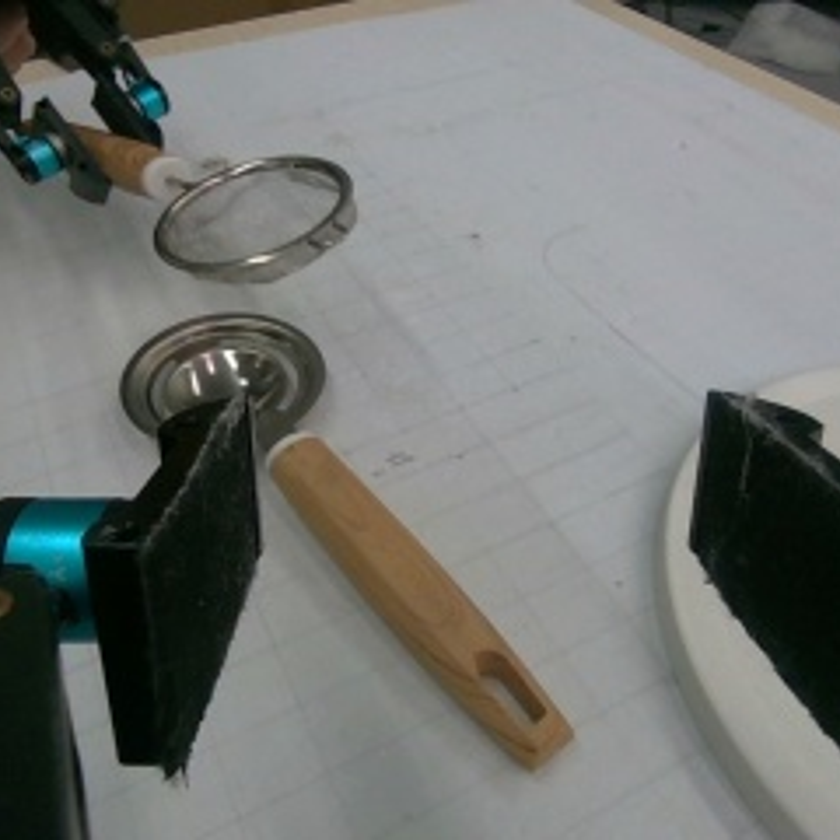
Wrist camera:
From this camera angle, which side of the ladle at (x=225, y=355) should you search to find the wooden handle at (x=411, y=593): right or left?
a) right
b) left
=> a) right
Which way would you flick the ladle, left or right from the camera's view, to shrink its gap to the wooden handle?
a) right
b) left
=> a) right
